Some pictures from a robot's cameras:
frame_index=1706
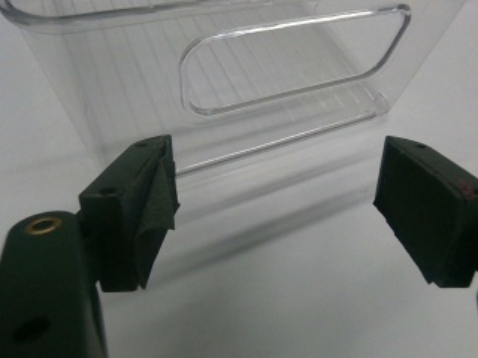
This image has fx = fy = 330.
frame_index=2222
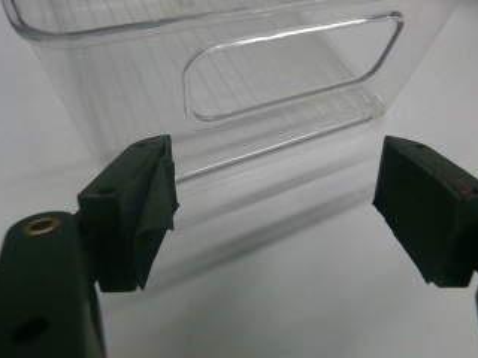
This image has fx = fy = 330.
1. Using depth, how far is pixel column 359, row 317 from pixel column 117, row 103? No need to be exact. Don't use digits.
one hundred nineteen millimetres
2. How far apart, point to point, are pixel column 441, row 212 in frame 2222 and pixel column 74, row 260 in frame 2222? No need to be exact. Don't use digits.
eighty-three millimetres
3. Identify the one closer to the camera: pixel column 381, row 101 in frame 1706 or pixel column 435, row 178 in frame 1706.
pixel column 435, row 178 in frame 1706
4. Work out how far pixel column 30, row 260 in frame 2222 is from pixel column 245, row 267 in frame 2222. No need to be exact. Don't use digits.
eighty-four millimetres
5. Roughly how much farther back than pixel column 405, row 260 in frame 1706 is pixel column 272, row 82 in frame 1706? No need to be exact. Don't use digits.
forty-five millimetres
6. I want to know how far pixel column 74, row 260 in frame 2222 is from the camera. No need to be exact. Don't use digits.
sixty-four millimetres
